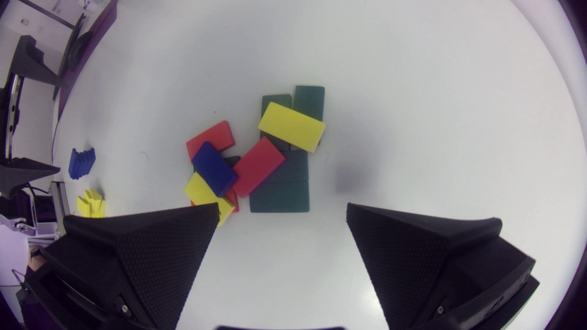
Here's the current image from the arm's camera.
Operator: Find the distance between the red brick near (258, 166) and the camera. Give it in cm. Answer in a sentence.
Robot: The distance between the camera and the red brick near (258, 166) comes out to 14.0 cm.
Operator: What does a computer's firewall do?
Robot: Filters network traffic to block threats
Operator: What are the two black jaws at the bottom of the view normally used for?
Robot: Gripping and picking up objects
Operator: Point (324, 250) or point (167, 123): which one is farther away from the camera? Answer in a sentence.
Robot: From the camera's viewpoint, the farther of point (324, 250) and point (167, 123) is point (167, 123).
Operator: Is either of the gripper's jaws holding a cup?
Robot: No, neither is
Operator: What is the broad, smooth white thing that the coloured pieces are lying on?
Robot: It is a white tabletop.
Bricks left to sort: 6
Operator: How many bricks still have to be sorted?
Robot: There are 6 bricks left to sort.
